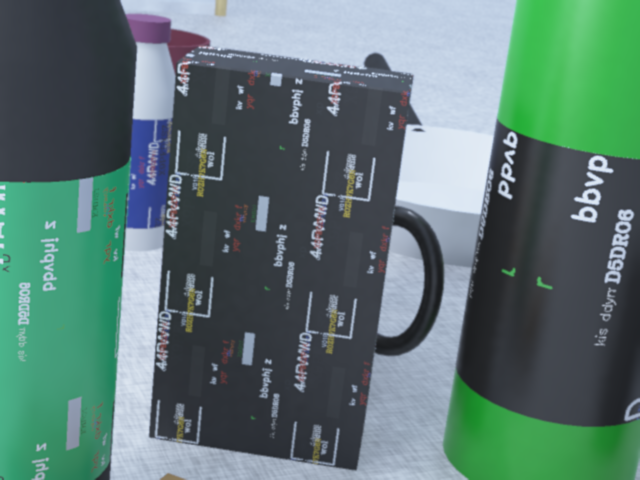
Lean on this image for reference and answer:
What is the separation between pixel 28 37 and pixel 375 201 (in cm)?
17.5

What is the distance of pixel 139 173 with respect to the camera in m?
0.71

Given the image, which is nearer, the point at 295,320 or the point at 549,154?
the point at 549,154

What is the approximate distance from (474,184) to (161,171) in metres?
0.32

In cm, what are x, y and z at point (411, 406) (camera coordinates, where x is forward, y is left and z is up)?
(56.8, -4.5, -8.2)

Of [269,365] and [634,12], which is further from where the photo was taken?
[269,365]

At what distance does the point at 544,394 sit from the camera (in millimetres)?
476

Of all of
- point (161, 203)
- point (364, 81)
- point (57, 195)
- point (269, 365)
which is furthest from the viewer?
point (161, 203)

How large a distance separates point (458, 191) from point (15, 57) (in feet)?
2.10

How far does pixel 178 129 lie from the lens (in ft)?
1.52

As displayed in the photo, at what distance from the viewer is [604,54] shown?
43.2 centimetres

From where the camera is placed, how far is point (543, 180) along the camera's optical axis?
0.46 metres

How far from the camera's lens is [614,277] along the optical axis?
18.00 inches

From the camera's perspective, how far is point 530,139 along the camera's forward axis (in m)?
0.46

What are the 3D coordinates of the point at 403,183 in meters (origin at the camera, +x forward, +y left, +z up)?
(0.940, -0.068, 0.046)

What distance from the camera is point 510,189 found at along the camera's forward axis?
0.47 metres

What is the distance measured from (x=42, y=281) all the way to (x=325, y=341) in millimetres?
159
